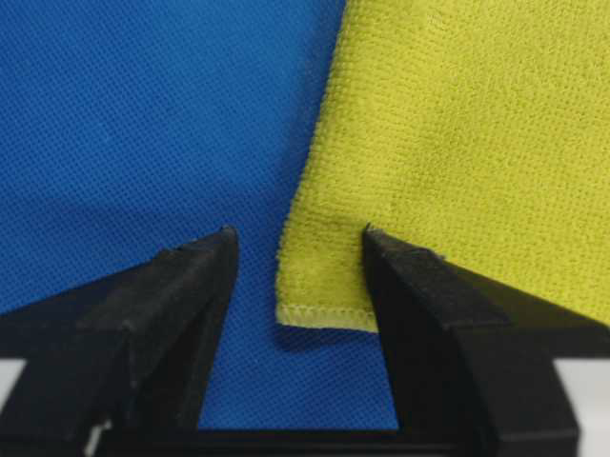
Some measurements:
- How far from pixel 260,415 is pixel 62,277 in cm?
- 5.9 centimeters
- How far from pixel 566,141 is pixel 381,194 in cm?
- 5.2 centimeters
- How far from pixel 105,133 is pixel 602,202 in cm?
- 13.1 centimeters
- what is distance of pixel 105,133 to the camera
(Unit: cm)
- 15.1 centimeters
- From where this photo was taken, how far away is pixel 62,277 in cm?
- 14.9 centimeters
